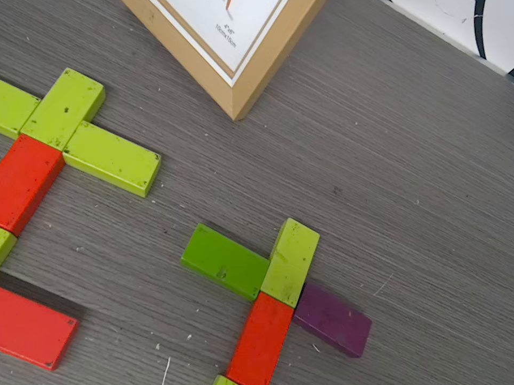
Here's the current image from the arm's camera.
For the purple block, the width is 3.0cm.
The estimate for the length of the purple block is 5.8cm.
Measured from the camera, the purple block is 26.5cm away.
